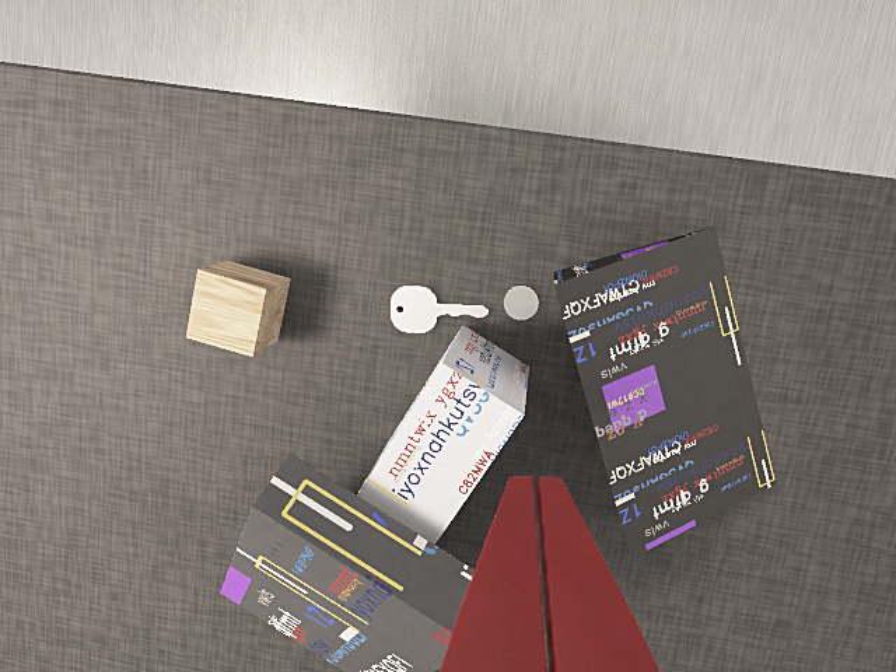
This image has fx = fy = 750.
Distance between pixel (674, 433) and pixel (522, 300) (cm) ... 10.5
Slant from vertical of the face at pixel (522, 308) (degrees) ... 90
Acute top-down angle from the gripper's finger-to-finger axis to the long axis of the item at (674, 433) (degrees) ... 72
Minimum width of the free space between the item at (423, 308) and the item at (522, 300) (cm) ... 0.9
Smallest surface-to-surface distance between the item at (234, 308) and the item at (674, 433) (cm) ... 14.7
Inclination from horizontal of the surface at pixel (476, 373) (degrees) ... 90
